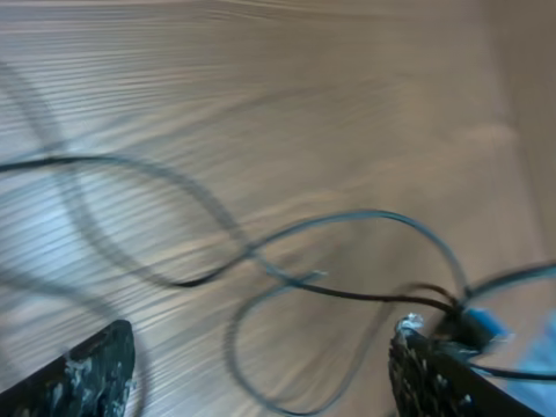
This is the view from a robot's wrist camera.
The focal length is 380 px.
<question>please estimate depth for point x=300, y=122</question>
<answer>43.6 centimetres</answer>
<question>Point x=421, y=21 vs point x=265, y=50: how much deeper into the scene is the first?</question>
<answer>20.1 centimetres</answer>
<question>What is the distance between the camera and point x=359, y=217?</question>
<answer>47.8 centimetres</answer>
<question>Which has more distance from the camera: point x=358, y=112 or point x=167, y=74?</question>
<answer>point x=358, y=112</answer>
